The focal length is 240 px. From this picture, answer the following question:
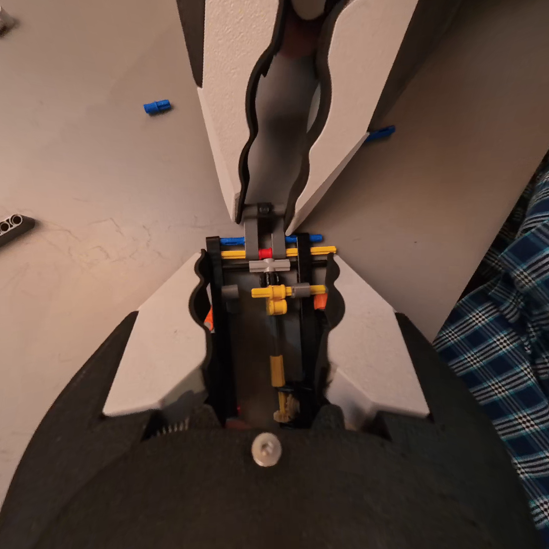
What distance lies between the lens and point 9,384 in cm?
14.1

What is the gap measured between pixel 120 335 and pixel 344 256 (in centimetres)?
12.7

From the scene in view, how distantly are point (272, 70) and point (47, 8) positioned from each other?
149mm

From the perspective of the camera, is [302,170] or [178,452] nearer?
[178,452]

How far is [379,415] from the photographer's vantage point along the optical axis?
2.34 inches

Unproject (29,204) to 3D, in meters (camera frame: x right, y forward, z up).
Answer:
(-0.152, 0.148, 0.044)

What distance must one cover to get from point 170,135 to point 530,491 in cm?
30.7

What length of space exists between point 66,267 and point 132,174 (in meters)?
0.070

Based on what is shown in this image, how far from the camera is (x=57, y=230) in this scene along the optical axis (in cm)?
14.8

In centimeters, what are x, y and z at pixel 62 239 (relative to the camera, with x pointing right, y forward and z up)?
(-13.1, 14.8, 2.1)

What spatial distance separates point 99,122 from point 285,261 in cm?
14.7

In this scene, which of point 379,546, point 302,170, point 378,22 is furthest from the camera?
point 302,170

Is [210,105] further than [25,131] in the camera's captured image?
No

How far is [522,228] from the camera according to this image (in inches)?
5.16

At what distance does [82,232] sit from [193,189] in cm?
7.3

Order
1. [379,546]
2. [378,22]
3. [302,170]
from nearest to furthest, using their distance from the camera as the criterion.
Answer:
[379,546]
[378,22]
[302,170]

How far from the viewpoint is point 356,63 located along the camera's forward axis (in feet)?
0.302

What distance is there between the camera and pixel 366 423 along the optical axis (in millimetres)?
64

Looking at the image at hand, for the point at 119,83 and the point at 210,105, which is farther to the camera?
the point at 119,83

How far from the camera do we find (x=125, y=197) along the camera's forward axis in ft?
0.498

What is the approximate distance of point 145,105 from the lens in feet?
0.490

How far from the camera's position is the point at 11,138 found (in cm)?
15.0

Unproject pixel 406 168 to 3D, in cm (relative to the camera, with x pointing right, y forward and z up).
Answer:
(8.5, 16.1, 6.9)
